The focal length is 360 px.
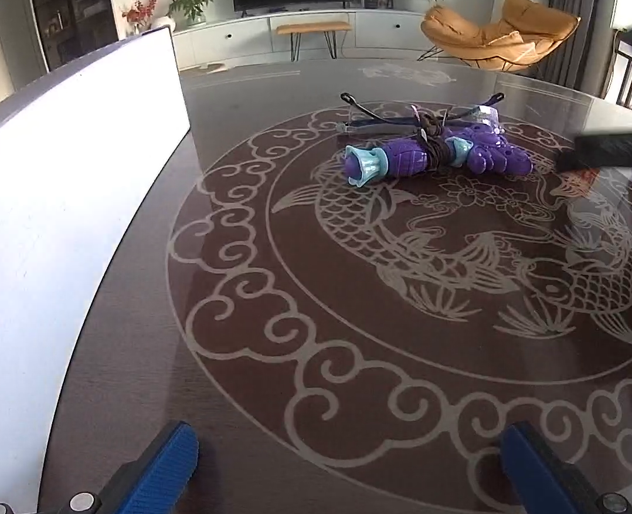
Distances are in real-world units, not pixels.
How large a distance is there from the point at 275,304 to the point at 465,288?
0.084m

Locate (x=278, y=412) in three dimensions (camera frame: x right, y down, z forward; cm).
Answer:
(-1.4, 5.3, 11.7)

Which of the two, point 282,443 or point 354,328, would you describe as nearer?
point 282,443

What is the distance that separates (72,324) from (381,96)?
1.057ft

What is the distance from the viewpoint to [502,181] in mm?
216

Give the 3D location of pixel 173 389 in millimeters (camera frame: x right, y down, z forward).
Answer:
(-56, 49, 126)

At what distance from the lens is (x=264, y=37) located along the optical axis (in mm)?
2321

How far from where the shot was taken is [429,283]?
0.506ft

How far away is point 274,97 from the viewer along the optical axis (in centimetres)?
34.8

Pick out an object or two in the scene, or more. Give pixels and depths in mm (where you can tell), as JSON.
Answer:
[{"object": "dark counter", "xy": [297, 278], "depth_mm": 161}, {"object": "purple toy", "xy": [435, 153], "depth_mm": 205}, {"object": "white board", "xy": [33, 197]}]

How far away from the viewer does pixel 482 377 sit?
0.119 meters

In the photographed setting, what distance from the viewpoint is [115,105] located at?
0.183m

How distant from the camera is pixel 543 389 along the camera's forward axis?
112 millimetres

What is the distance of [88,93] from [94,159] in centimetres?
3.9

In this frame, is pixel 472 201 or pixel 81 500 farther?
pixel 472 201

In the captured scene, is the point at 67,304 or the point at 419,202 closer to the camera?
the point at 67,304

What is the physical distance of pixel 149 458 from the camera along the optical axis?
0.264 ft

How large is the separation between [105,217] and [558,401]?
0.240m
